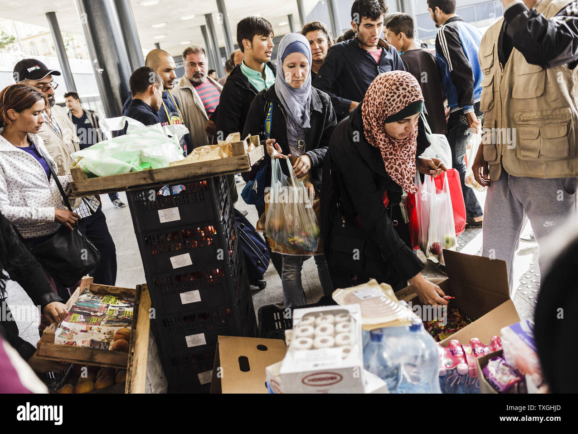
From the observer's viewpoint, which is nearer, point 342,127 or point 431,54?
point 342,127

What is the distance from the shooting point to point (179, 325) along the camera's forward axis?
199cm

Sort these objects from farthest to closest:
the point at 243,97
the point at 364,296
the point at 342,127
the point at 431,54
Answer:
the point at 431,54, the point at 243,97, the point at 342,127, the point at 364,296

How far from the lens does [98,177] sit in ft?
5.66

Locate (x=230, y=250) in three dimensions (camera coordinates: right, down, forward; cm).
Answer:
(-28, 16, 206)

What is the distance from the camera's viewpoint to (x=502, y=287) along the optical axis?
1821 mm

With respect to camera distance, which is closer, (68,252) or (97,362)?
(97,362)

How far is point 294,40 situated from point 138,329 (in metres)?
1.75

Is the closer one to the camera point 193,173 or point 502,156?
point 193,173

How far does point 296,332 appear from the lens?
1.16 metres

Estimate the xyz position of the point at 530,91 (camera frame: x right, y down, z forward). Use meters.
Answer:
(1.08, -0.56, 1.93)

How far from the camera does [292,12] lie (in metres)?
20.1

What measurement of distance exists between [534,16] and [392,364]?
1.47 m

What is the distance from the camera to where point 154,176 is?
1.73 metres

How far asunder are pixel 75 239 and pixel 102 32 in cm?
369

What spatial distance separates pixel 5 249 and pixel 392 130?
191 centimetres

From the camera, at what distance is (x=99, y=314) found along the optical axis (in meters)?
2.20

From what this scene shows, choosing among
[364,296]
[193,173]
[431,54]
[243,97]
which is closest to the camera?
[364,296]

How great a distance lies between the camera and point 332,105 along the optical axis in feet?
11.1

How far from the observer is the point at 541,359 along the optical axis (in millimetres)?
788

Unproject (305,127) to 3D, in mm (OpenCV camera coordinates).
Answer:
(97, -528, 2566)

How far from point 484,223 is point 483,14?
7.59m

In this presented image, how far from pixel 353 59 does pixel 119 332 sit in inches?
101
